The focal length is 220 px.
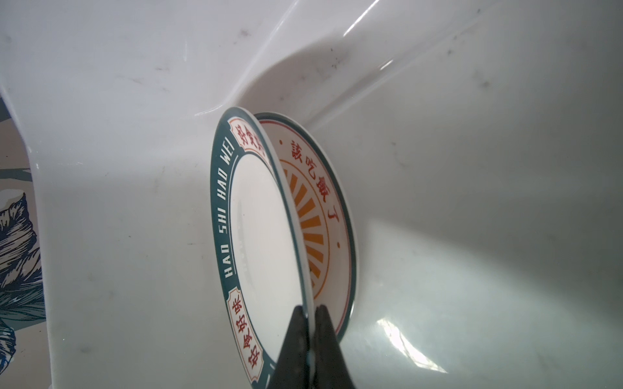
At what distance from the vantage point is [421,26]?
9.5 cm

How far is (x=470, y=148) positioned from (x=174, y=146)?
0.746 ft

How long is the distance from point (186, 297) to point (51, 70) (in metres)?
0.20

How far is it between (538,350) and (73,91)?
0.825ft

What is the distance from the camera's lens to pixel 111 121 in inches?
6.20

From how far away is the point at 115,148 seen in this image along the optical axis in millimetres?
187

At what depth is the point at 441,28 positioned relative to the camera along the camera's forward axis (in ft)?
0.30

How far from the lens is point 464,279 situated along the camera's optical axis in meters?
0.09

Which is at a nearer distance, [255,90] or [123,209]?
[255,90]

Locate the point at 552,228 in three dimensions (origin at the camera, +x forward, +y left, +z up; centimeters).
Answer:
(7.4, -8.2, -1.2)

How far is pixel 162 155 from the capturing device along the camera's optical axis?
0.21 meters

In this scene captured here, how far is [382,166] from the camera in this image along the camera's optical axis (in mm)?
116

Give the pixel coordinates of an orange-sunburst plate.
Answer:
(314, 216)

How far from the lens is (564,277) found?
0.240 ft

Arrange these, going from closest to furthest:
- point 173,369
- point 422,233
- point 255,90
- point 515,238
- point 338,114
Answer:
point 515,238 < point 422,233 < point 338,114 < point 255,90 < point 173,369

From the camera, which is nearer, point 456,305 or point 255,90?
point 456,305

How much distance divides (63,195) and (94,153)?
4.3 cm

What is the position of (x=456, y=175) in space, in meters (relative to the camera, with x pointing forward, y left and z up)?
(0.093, -0.062, 0.006)
